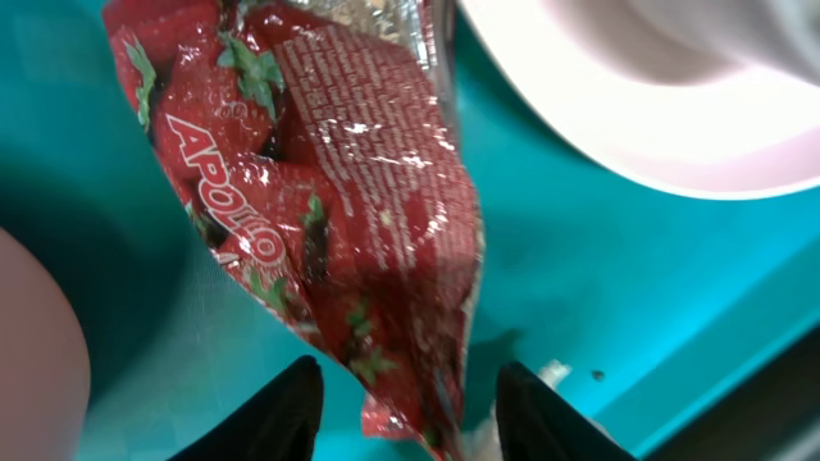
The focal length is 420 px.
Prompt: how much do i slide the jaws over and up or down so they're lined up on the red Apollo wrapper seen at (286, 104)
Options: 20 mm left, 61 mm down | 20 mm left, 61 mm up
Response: 20 mm left, 61 mm up

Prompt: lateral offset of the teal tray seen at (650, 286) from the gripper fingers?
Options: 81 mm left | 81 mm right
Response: 81 mm right

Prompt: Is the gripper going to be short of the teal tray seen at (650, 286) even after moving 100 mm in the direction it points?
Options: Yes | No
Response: No

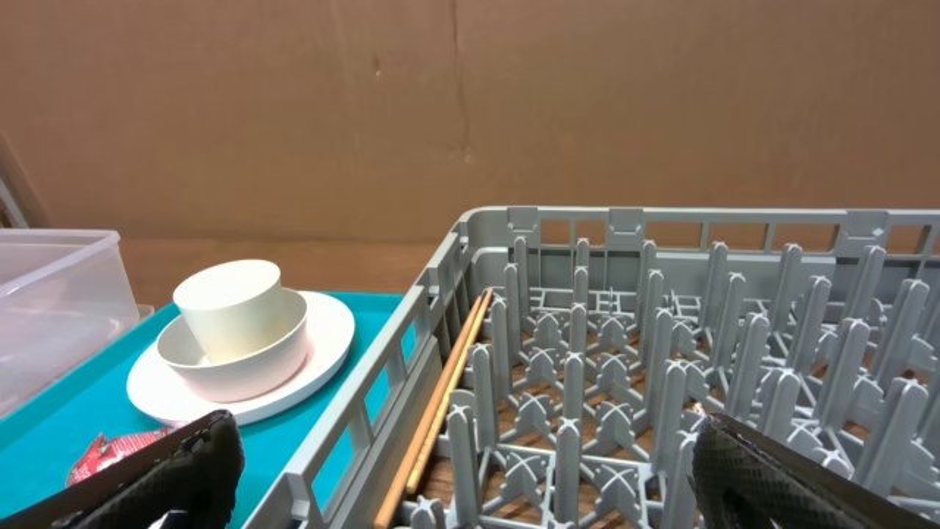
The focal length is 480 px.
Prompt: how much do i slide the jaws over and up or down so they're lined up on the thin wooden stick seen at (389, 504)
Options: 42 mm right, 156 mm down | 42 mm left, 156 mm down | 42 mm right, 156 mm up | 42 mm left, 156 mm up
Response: 42 mm left, 156 mm down

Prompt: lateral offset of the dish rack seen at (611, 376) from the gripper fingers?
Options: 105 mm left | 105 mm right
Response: 105 mm right

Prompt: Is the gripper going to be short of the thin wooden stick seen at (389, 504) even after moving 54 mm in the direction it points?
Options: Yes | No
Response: Yes

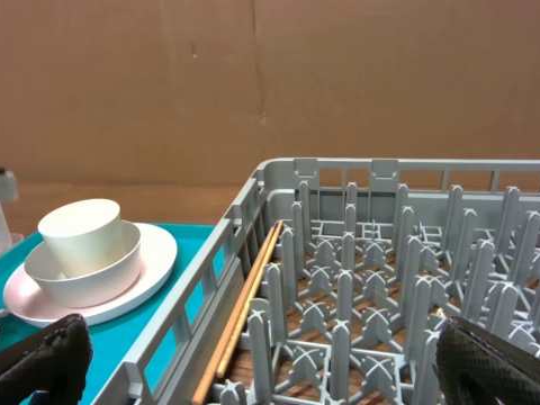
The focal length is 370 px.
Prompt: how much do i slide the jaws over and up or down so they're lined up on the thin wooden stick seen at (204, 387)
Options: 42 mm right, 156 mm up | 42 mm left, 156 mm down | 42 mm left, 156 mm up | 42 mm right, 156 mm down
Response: 42 mm left, 156 mm down

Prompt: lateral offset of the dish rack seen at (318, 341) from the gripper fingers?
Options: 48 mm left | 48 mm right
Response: 48 mm right

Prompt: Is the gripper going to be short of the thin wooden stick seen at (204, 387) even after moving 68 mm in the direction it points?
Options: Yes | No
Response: Yes

